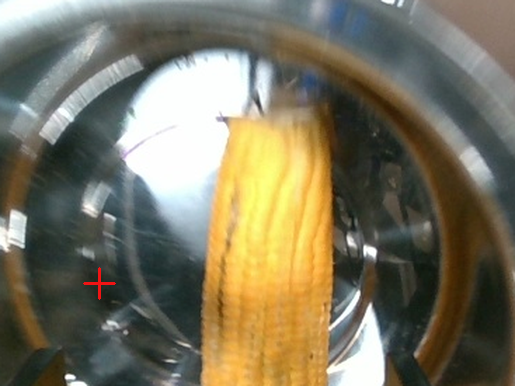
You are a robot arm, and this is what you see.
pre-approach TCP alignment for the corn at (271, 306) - Right by 0.5 inches; up by 0.5 inches.
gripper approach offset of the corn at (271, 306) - 0.6 inches.
